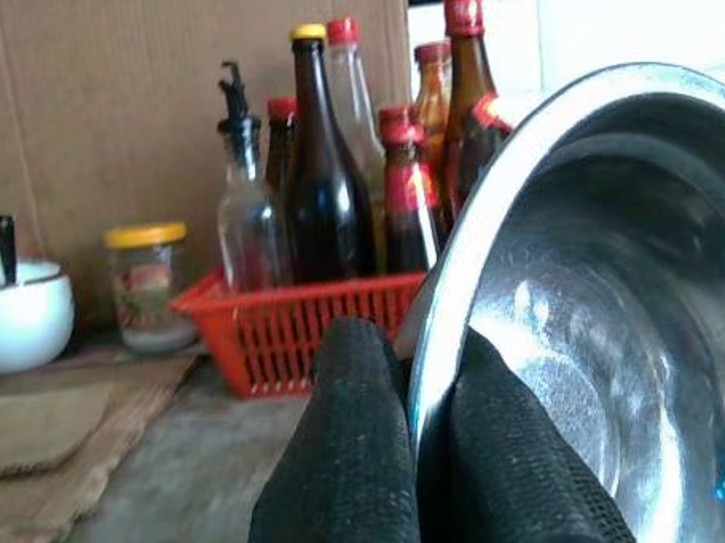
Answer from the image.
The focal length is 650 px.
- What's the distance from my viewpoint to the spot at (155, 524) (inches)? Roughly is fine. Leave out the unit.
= 13
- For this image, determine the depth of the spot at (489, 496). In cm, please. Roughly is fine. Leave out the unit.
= 6
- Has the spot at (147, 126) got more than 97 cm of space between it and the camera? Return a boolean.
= False
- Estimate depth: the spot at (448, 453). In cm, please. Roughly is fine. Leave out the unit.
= 7
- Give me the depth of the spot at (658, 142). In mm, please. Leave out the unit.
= 135
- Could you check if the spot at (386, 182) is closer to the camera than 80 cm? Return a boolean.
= True
